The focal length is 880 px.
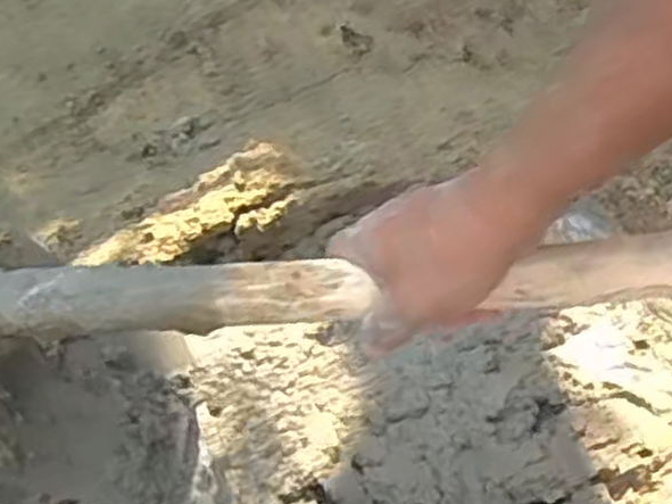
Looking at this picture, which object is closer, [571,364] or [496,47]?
[571,364]

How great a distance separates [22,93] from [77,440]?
0.710 meters

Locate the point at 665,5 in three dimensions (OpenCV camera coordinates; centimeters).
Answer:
(13.7, -10.3, 35.6)

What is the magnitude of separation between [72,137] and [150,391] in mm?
555

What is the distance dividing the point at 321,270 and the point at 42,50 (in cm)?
92.4

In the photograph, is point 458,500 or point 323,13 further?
point 323,13

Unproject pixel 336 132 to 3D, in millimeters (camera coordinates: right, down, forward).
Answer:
(1, -132, 978)

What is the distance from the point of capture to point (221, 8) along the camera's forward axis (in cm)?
126.0

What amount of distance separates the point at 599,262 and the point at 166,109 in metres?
0.854

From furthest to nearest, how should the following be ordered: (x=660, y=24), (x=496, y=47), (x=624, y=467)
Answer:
(x=496, y=47) > (x=624, y=467) > (x=660, y=24)

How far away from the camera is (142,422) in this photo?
756 mm

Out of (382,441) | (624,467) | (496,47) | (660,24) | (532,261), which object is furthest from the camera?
(496,47)

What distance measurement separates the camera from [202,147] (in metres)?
1.154

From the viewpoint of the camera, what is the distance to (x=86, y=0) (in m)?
1.326

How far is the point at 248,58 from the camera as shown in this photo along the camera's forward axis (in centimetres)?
122.4

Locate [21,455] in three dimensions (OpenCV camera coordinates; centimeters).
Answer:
(-22.0, 14.3, 65.1)

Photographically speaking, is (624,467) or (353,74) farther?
(353,74)

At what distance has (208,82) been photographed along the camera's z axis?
1.222m

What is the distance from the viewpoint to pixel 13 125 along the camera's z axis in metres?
1.246

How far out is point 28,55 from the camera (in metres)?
1.291

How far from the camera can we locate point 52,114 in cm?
124.3

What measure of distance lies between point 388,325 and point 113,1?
97.8 centimetres
